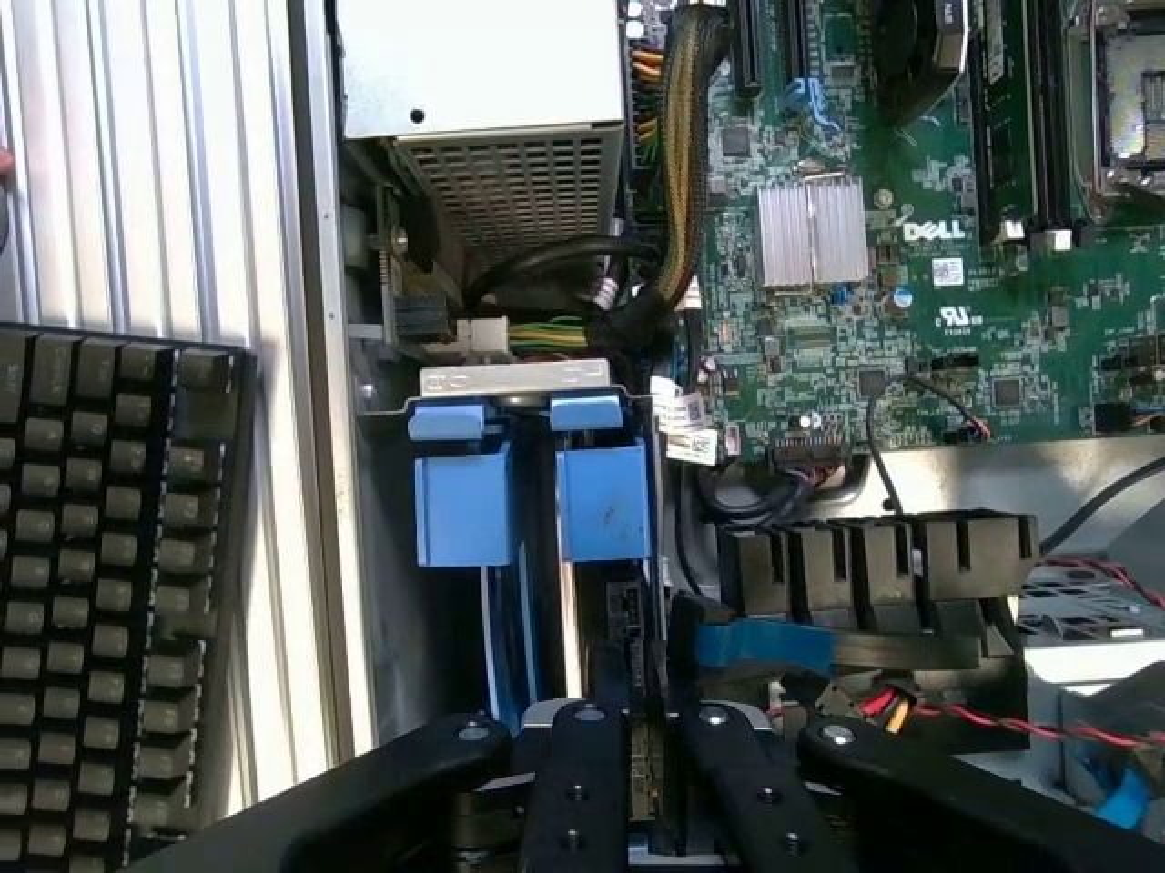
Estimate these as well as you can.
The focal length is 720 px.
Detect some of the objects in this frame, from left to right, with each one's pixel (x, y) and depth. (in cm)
- black keyboard: [124, 461], 29.3 cm
- black cable bundle: [585, 246], 22.4 cm
- black cable bundle: [692, 322], 25.3 cm
- black cable bundle: [699, 35], 22.5 cm
- black cable bundle: [792, 490], 29.7 cm
- silver heat sink: [807, 235], 29.8 cm
- green motherboard: [1040, 344], 30.7 cm
- black cable bundle: [1094, 504], 27.9 cm

